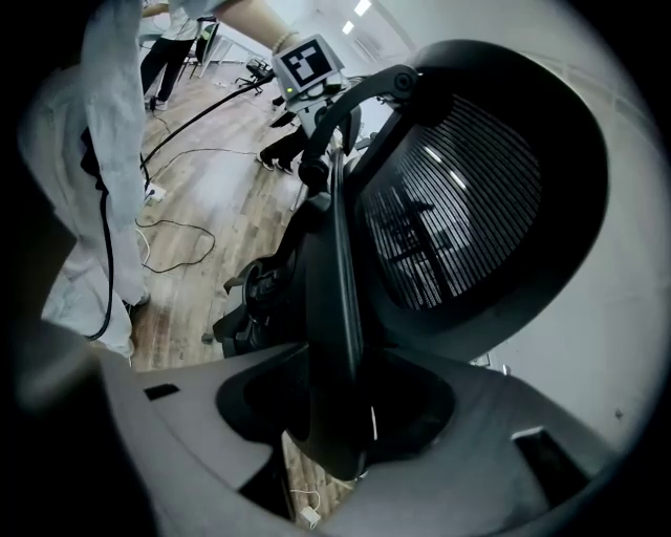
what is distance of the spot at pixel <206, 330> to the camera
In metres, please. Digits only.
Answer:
0.715
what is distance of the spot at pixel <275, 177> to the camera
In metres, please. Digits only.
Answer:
1.684
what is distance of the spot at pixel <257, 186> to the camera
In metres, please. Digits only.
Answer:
1.441
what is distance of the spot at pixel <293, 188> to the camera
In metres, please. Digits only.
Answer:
1.839
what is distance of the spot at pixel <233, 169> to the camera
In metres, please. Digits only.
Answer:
1.300
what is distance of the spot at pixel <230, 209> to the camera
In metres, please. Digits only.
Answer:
1.128
